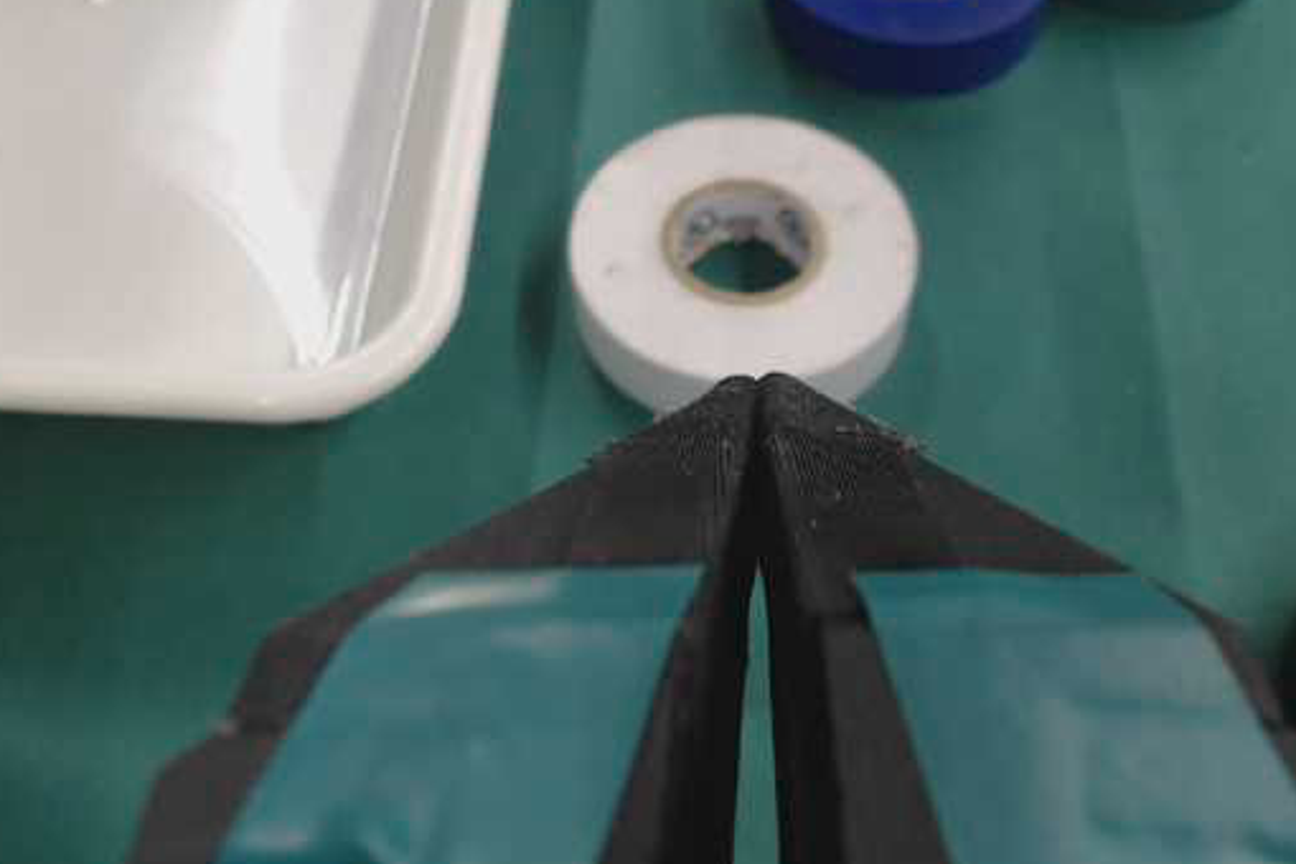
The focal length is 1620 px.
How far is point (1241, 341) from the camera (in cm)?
36.7
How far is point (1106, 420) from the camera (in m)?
0.35
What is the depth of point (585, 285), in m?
0.34
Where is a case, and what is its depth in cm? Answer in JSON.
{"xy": [179, 69], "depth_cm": 39.9}
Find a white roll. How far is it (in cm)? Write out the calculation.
Pixel: (735, 344)
Edges: (570, 269), (918, 254)
Size in pixels = √((918 - 570)² + (269 - 254)²) = 348 px
Physical size ≈ 7.5 cm
Distance = focal length · physical size / size in pixels = 1620 · 7.5 / 348 = 34.9 cm
